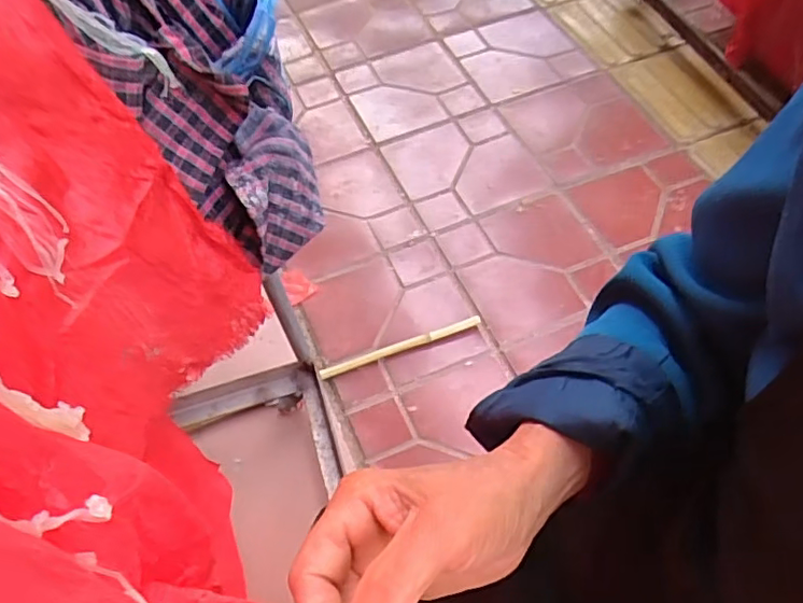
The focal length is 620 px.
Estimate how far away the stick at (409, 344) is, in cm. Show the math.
Endpoints: (318, 376), (481, 320)
Real span ~ 32.3 cm
Span in pixels = sqrt((481 - 318)**2 + (376 - 320)**2) = 172 px
Distance from the camera = focal length * real span / span in pixels = 620 * 32.3 / 172 = 116.4 cm
